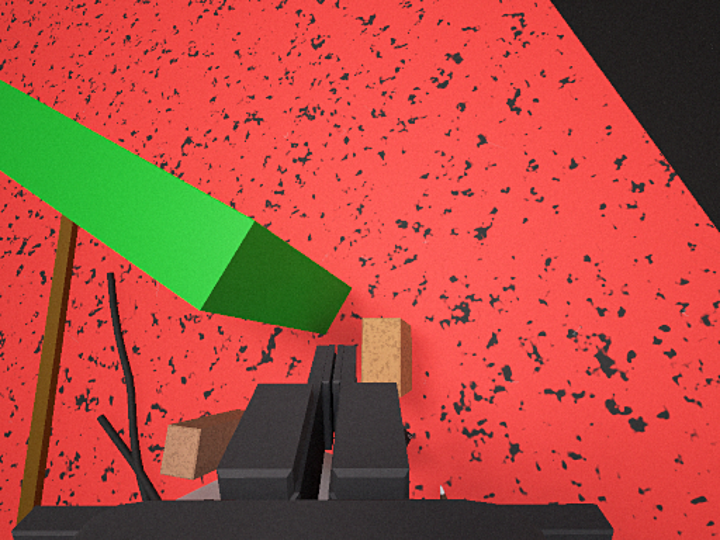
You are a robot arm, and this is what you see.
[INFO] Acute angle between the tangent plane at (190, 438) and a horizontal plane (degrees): 2
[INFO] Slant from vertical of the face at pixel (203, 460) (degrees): 1
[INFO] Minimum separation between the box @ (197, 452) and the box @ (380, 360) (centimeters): 8.4
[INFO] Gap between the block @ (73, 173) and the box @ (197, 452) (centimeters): 6.7
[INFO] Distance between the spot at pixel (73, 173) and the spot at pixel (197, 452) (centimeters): 14.6
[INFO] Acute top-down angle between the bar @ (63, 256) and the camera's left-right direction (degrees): 86
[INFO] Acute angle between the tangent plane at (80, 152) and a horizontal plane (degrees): 0
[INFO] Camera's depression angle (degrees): 71
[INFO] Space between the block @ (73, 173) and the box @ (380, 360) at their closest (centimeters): 3.1
